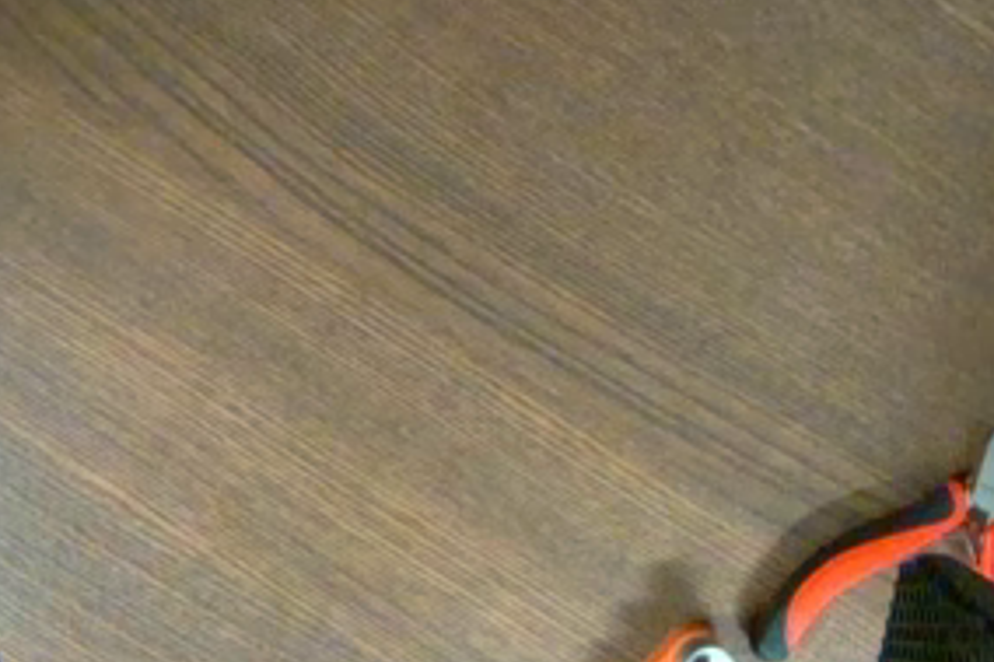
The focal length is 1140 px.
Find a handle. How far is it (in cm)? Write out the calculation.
Location: (869, 548)
Edges: (761, 634), (963, 483)
Apparent span = sqrt((963 - 761)**2 + (634 - 483)**2) = 252 px
Actual span ~ 8.0 cm
Distance from the camera = focal length * actual span / apparent span = 1140 * 8.0 / 252 = 36.2 cm
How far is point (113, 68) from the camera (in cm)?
36.7
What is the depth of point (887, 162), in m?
0.372
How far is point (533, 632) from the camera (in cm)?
35.8
